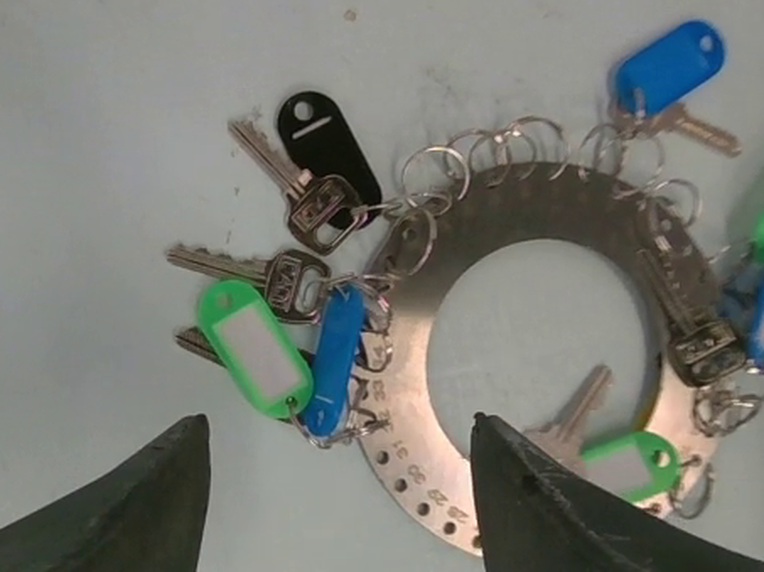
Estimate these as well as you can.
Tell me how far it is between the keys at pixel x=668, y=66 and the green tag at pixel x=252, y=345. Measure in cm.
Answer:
17.7 centimetres
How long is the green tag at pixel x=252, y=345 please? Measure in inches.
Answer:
1.9 inches
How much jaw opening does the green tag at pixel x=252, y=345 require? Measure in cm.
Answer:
2.2 centimetres
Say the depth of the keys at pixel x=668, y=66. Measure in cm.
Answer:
25.6 centimetres
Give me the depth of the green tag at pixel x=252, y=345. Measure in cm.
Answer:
23.4 centimetres
